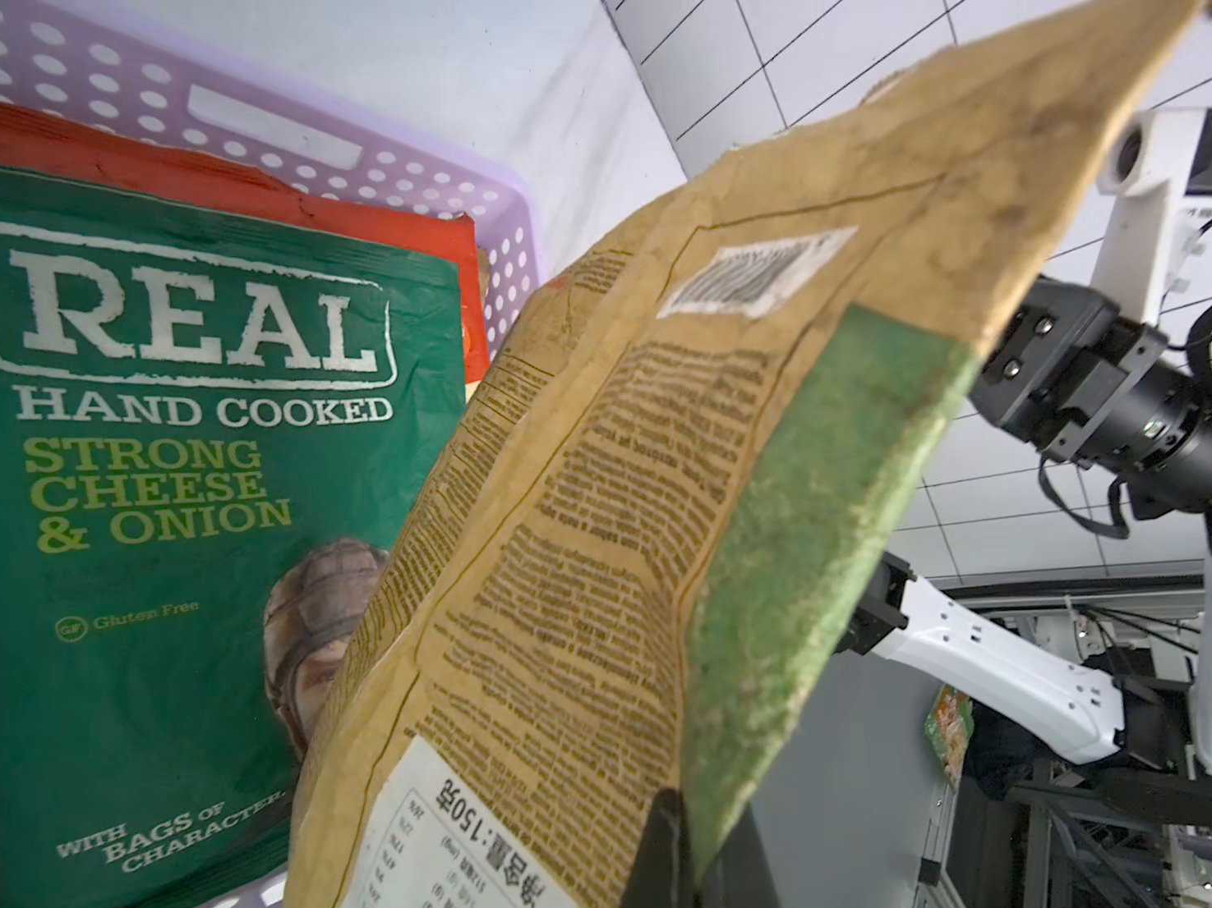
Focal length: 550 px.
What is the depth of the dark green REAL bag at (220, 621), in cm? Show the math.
Actual size ≈ 25.2 cm
Edges: (148, 197), (263, 873)
Apparent size = √((263 − 148)² + (873 − 197)²) = 686 px
Depth = focal length × actual size / apparent size = 550 × 25.2 / 686 = 20.2 cm
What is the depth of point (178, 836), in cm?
19.8
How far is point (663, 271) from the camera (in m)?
0.129
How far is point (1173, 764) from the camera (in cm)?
42.5
